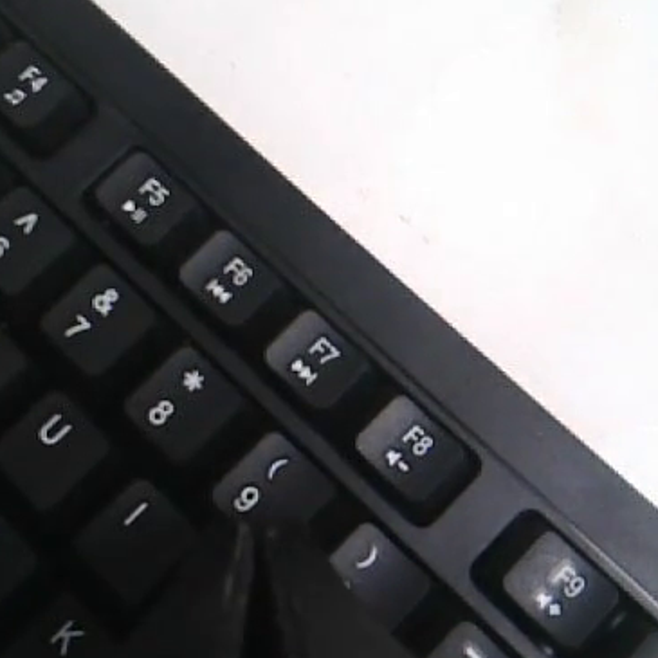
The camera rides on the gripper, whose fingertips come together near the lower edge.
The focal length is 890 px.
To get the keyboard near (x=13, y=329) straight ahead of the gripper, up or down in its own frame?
up

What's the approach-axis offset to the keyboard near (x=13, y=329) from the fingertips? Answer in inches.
1.3 in

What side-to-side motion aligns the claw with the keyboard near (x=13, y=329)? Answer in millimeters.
37 mm to the left

